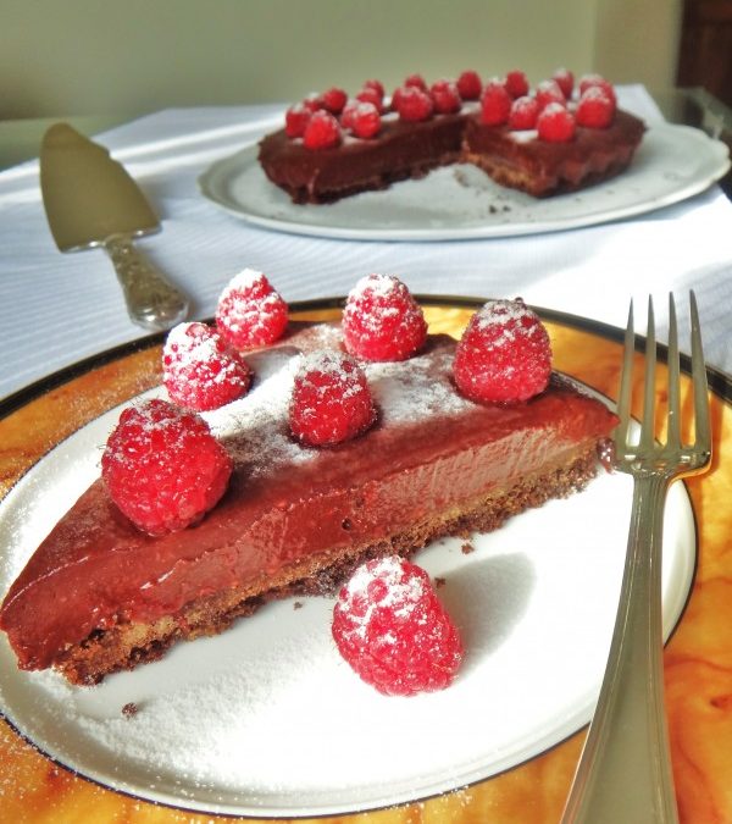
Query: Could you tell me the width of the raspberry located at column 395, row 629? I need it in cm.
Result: 1.8 cm
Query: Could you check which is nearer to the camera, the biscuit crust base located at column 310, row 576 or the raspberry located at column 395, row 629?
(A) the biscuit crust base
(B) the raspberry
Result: (B) the raspberry
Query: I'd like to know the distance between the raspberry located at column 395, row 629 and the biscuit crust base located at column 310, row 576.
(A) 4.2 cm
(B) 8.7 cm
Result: (A) 4.2 cm
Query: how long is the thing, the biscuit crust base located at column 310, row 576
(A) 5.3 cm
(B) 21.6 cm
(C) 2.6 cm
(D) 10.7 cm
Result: (D) 10.7 cm
